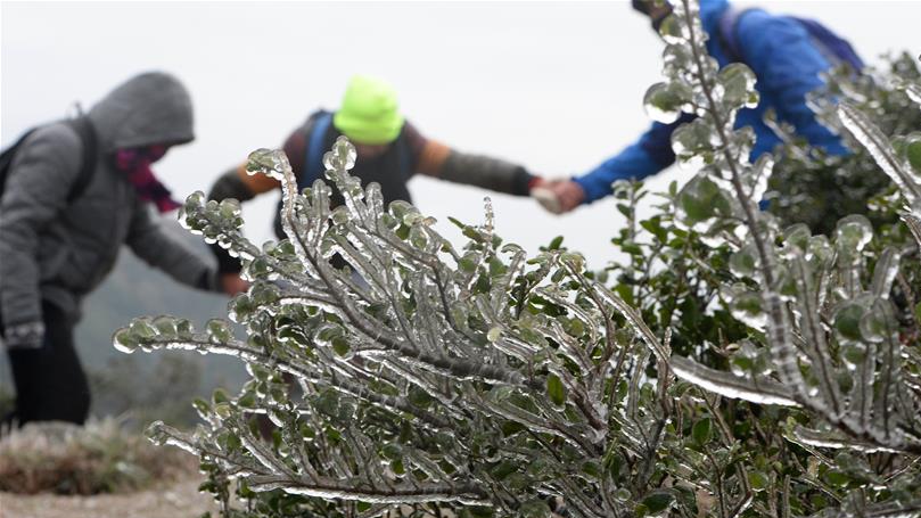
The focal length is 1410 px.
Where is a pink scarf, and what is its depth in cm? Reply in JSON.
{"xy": [146, 175], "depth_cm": 415.9}
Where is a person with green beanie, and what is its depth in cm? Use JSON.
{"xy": [375, 155], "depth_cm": 364.8}
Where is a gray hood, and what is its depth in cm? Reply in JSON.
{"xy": [145, 113], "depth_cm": 415.7}
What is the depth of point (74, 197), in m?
4.020
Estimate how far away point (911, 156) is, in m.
1.341
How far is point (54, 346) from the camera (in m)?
3.971
